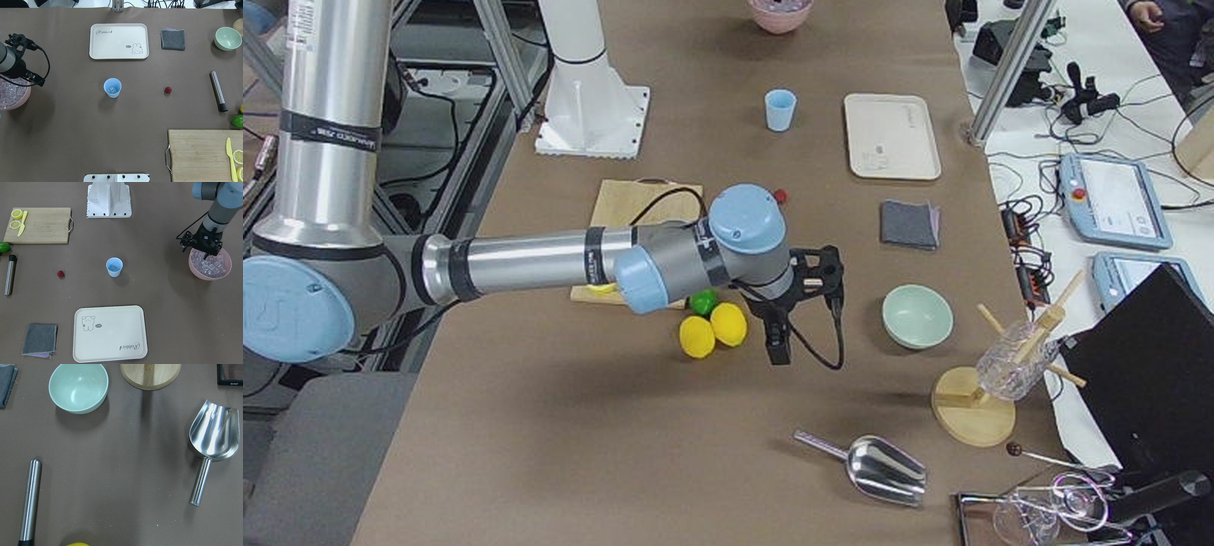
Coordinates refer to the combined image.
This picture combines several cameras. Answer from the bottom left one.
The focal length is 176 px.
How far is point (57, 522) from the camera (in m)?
0.38
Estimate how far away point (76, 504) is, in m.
0.38
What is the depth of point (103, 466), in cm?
39.7
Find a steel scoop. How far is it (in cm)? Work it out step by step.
Pixel: (214, 436)
Edges: (196, 452), (235, 452)
Apparent size = 235 - 196 = 39 px
Physical size ≈ 7.4 cm
Distance from the camera = focal length * physical size / apparent size = 176 * 7.4 / 39 = 33.4 cm
